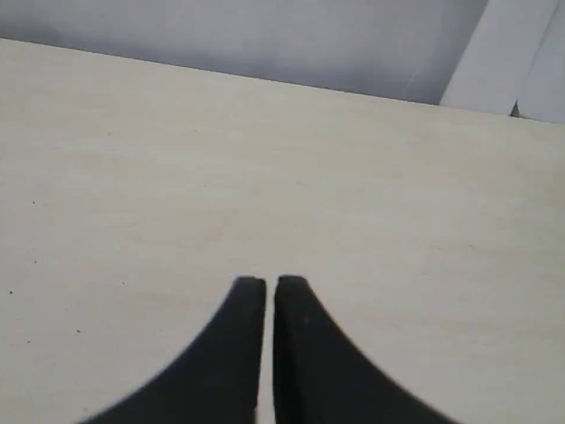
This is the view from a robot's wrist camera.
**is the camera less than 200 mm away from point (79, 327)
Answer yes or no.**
no

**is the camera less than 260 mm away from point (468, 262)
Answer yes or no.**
no

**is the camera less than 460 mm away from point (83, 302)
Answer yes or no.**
yes

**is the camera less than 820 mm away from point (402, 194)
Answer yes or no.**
yes

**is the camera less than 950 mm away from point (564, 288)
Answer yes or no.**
yes

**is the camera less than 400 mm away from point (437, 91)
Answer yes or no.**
no

